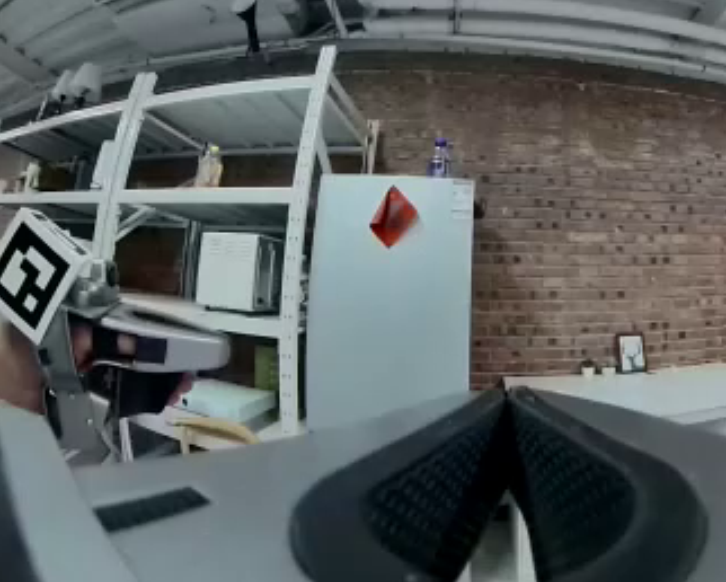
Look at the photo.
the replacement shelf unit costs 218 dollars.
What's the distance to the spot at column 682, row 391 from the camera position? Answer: Maybe 0.95m.
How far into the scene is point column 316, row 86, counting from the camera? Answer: Approximately 1.14m.
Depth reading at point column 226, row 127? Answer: Point column 226, row 127 sits about 1.64m away.
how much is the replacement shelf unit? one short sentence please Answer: it costs 218 dollars.
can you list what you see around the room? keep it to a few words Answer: shelves, fridge-like cabinet, bottles, brick wall, framed picture, white boxy appliance, another gripper
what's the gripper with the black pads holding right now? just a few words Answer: nothing, it looks closed and empty
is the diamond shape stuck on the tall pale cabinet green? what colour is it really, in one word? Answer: red
